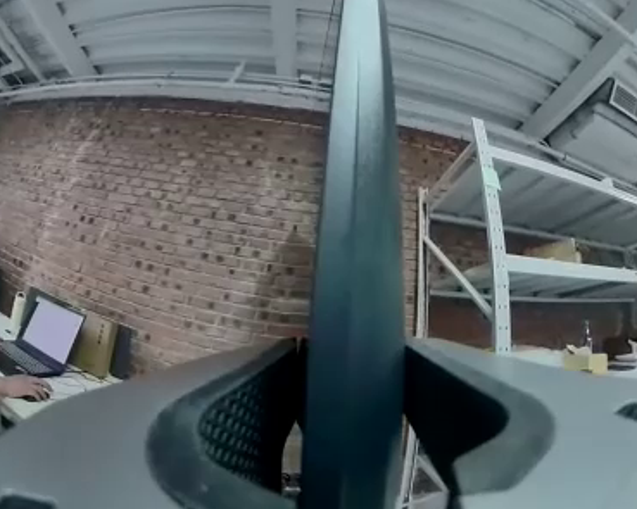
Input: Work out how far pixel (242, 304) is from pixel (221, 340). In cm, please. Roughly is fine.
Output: 20
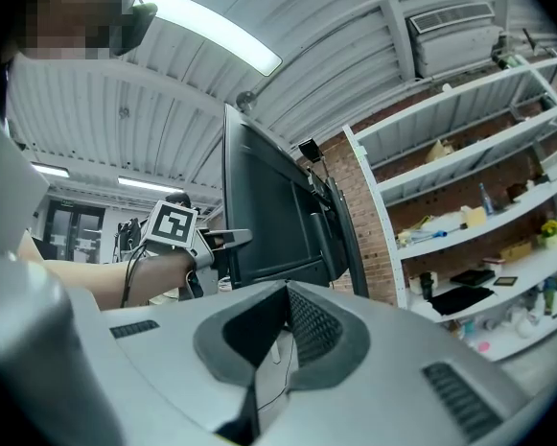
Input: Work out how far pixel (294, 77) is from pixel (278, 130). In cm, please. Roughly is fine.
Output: 82
